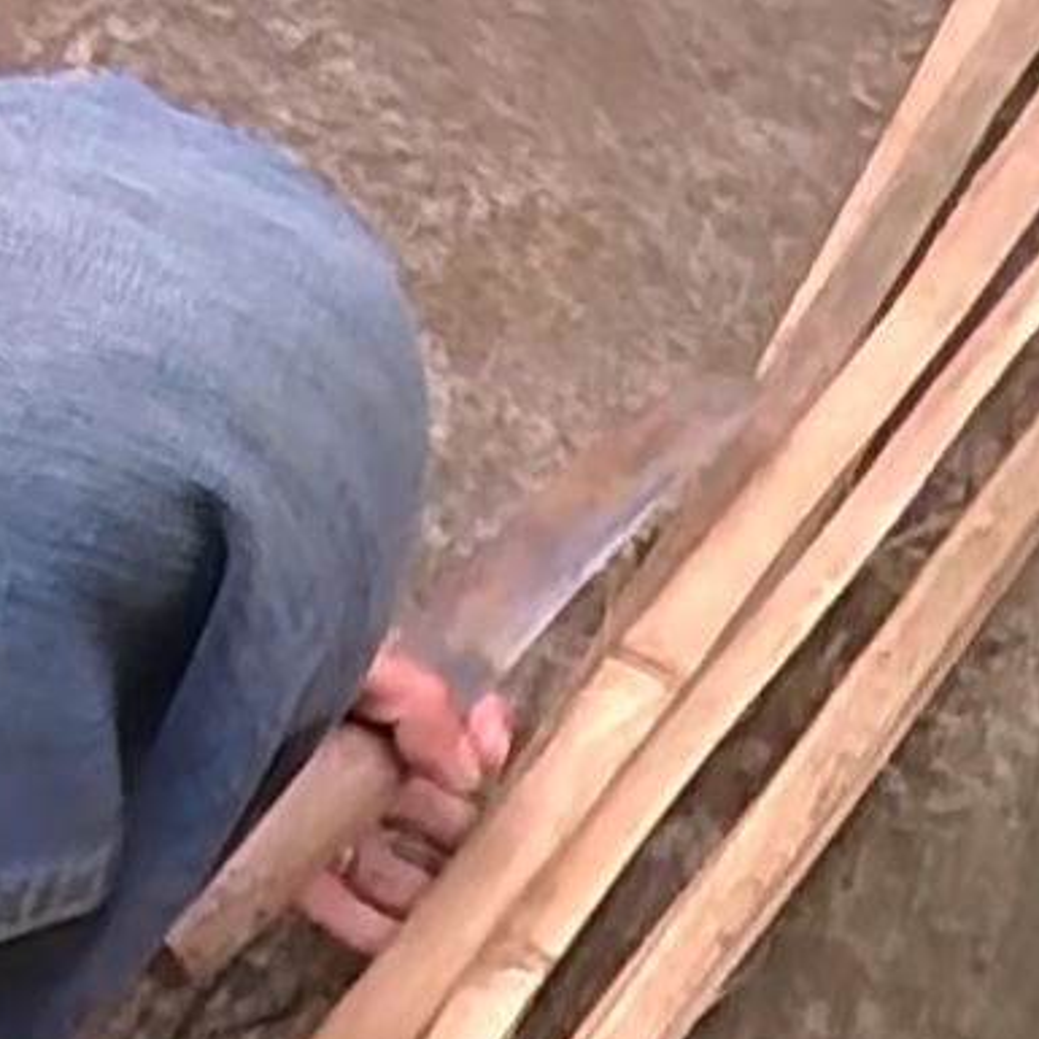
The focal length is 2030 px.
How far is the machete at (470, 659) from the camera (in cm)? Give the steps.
Edges: (717, 377), (161, 971)
Actual size ≈ 24.9 cm
Apparent size = √((717 - 161)² + (971 - 377)²) = 814 px
Distance from the camera = focal length × actual size / apparent size = 2030 × 24.9 / 814 = 62.1 cm
